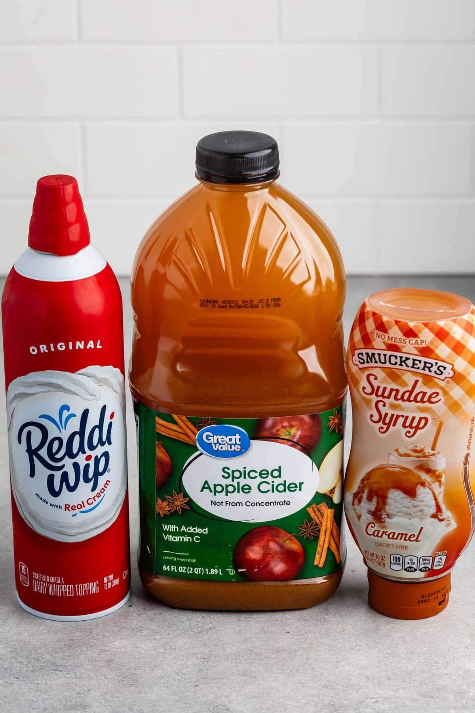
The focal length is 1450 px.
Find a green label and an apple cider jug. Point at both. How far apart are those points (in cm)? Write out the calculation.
Green label: pixel (240, 495), depth ≈ 80.0 cm
Apple cider jug: pixel (240, 391), depth ≈ 78.8 cm
Difference in the image plane ≈ 5.8 cm
Depth difference = 80.0 − 78.8 = 1.2 cm
Total distance = √(difference in the image plane² + depth difference²) = √(5.8² + 1.2²) = 5.9 cm
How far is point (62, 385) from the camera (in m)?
0.768
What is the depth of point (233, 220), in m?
0.785
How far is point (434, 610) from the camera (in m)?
0.821
